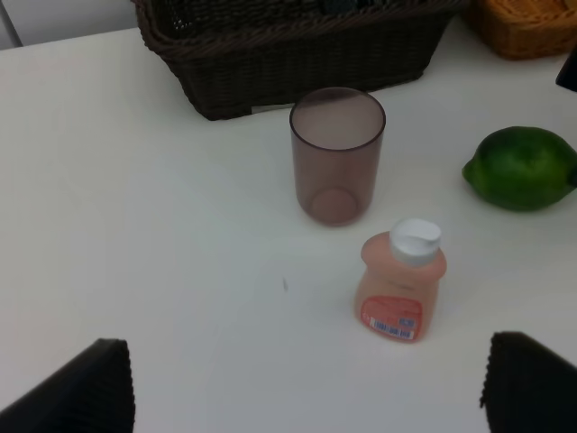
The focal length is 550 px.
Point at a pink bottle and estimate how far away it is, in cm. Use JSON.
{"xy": [401, 279], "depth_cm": 32.6}
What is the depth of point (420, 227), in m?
0.308
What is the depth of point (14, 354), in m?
0.396
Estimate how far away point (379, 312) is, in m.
0.371
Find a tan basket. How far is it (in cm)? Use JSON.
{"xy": [532, 23], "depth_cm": 52.9}
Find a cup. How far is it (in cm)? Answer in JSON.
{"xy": [337, 153], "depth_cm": 37.2}
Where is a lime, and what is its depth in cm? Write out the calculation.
Position in the image: (523, 168)
Opposite edges: (519, 126), (519, 211)
Size in the image = 211 - 126 = 85 px
True size ≈ 6.8 cm
Depth = focal length * true size / size in the image = 550 * 6.8 / 85 = 44.0 cm
